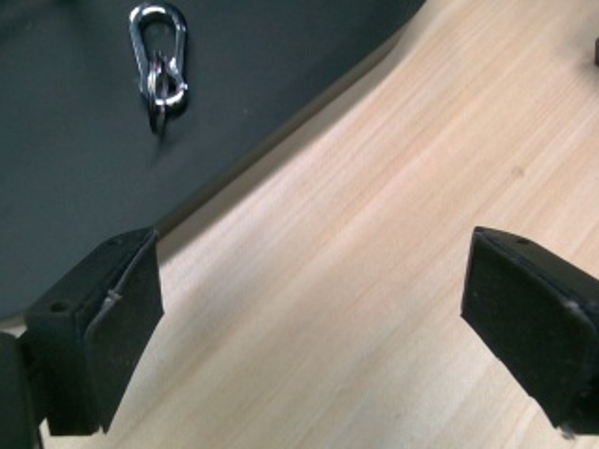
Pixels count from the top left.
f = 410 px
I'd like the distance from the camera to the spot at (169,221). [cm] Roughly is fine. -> 15 cm
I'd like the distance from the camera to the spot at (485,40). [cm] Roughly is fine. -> 21 cm
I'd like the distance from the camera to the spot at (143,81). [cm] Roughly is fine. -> 16 cm
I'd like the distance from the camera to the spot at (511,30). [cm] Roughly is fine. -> 22 cm
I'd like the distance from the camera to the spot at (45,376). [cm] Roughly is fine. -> 6 cm
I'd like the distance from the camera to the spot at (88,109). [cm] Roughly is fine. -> 16 cm
